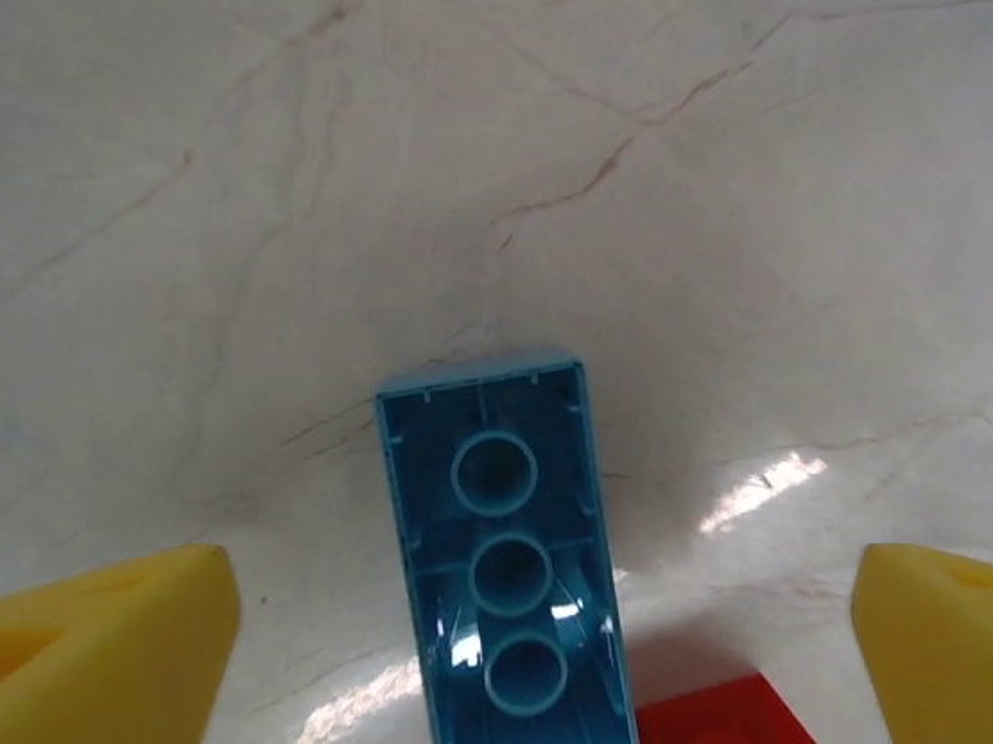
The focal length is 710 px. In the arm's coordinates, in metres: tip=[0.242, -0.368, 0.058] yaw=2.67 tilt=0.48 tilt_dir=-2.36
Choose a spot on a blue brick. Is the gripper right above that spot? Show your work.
Blue brick: at (486, 440)
Spot straight below the gripper: (526, 543)
Offset right in the picture ≈ -0.006 m
Offset up in the picture ≈ 0.017 m
Picture right, in the arm's axes = (cos(yaw), sin(yaw)) = (cos(2.67), sin(2.67)) = (-0.891, 0.454)
Picture up, in the arm's axes = (-sin(yaw), cos(yaw)) = (-0.454, -0.891)
Move = offset right × picture right + offset up × picture up = -0.006 × (-0.891, 0.454) + 0.017 × (-0.454, -0.891) = (-0.002, -0.018) m
New position = tip + move = (0.242, -0.368) + (-0.002, -0.018) = (0.240, -0.386) m
Length of the move = √((-0.002)² + (-0.018)²) = 0.018 m
Lined up (within 0.02 m)? 0.018 < 0.02, so yes
